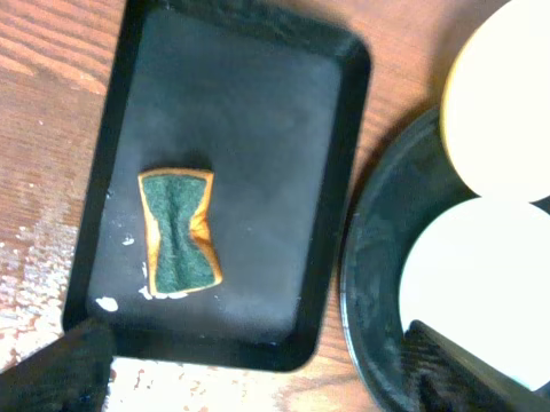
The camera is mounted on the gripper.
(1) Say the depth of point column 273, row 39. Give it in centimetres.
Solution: about 30.9 centimetres
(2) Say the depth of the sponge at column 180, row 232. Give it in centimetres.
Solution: about 27.3 centimetres
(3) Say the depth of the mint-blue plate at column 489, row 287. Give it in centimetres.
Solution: about 37.9 centimetres
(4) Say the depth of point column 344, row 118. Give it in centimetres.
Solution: about 32.2 centimetres
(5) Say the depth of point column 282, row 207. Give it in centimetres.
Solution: about 32.0 centimetres
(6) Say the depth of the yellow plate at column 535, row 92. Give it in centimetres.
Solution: about 34.3 centimetres
